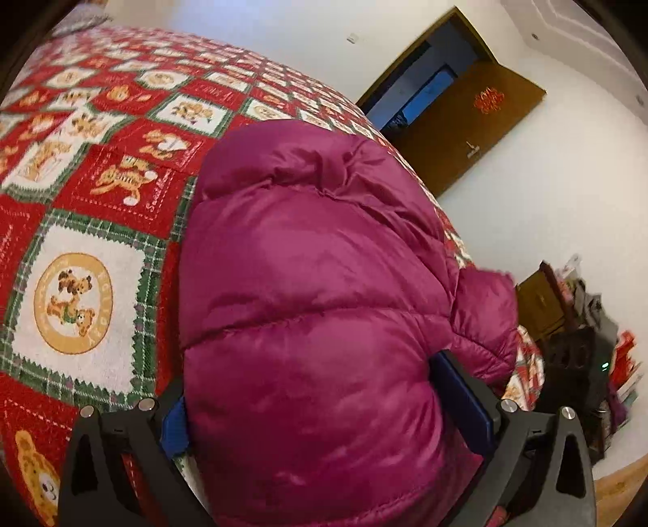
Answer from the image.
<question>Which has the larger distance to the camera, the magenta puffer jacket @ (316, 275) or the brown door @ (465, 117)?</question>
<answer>The brown door.</answer>
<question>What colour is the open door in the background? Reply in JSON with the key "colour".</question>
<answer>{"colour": "brown"}</answer>
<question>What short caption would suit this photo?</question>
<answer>Puffy garment on a patterned bed</answer>
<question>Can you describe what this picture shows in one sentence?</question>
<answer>A gripper's two jaws reach toward a puffy quilted item lying on a bed with a patchwork-style cover, in a room with an open door and some clutter to the right.</answer>
